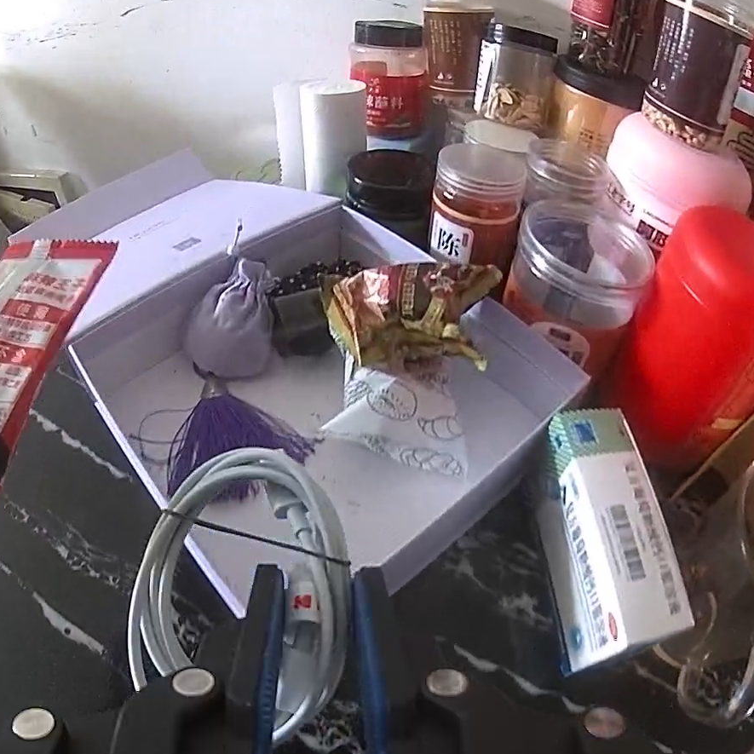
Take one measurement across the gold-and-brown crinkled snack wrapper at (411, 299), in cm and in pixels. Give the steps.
Physical size ≈ 5.2 cm
Opposite edges: (411, 264), (413, 362)
Apparent size = √((413 − 411)² + (362 − 264)²) = 98 px
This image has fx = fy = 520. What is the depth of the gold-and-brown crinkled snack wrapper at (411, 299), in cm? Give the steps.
Distance = focal length × physical size / apparent size = 520 × 5.2 / 98 = 27.6 cm
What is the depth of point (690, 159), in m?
0.222
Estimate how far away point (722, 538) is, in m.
0.174
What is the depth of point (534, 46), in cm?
27.6
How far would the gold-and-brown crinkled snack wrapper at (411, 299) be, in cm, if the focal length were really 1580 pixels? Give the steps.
Distance = focal length × physical size / apparent size = 1580 × 5.2 / 98 = 83.8 cm
